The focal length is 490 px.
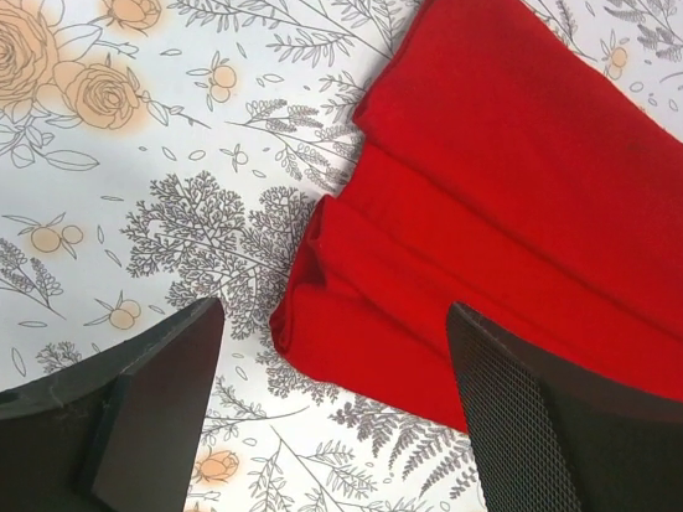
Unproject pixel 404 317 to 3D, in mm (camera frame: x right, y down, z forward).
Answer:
(33, 33, 259)

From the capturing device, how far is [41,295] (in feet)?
0.696

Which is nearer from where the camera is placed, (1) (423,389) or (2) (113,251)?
(2) (113,251)

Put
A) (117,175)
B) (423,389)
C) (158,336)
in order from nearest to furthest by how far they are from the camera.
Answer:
(158,336), (117,175), (423,389)

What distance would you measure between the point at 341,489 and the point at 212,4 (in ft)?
0.842

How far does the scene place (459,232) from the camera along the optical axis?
26.3 cm

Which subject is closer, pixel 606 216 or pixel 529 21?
pixel 529 21

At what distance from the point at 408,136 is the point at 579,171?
0.108 metres

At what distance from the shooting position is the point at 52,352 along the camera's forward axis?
0.714 feet

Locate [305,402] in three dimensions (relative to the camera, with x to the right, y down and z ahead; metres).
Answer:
(-0.019, 0.078, 0.258)

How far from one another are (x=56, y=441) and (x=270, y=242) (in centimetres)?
17.6

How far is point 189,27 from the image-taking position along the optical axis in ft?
0.686

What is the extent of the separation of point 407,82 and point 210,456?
21.1 cm

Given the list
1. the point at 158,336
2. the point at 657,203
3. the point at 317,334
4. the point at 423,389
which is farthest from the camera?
the point at 657,203

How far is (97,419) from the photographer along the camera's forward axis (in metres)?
0.074

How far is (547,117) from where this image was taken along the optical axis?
0.855 feet

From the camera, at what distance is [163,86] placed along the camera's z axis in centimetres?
21.1

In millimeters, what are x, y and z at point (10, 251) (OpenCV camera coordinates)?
(-143, -2, 205)

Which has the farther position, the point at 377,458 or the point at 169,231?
the point at 377,458

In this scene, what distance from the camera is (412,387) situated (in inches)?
10.61

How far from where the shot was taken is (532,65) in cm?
25.0

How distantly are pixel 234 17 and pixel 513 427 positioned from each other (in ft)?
0.657

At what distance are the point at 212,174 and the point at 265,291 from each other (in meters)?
0.062
